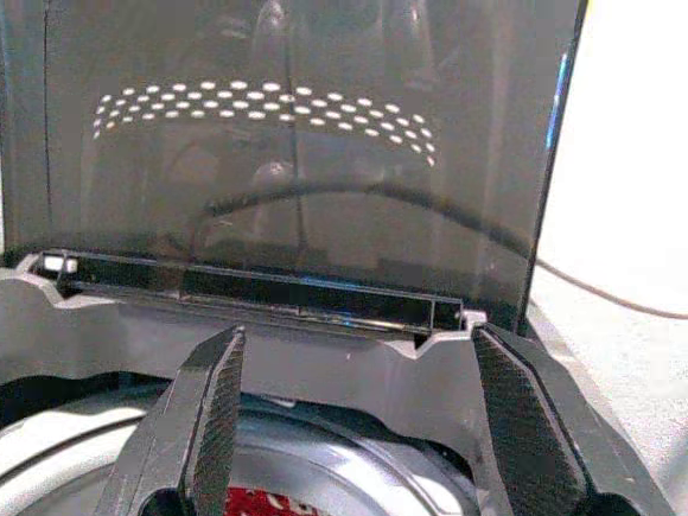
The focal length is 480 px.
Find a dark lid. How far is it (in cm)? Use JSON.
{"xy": [362, 141], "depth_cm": 35.2}
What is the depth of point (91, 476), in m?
0.427
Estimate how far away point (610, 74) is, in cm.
39.8
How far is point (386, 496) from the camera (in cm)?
40.5
